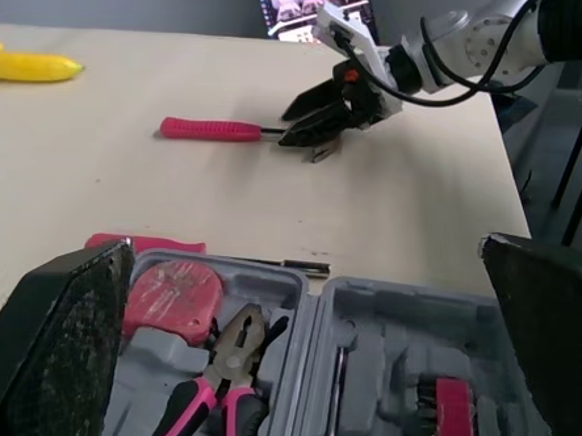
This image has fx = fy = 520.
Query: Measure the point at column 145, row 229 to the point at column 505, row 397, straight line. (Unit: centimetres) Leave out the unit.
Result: 27.2
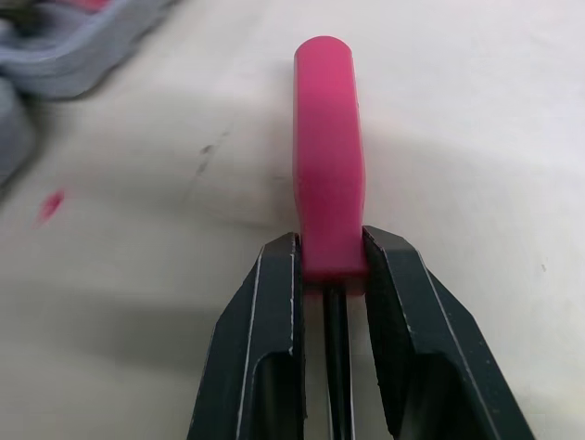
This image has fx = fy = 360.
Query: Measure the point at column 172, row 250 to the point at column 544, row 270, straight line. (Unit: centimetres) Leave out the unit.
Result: 11.4
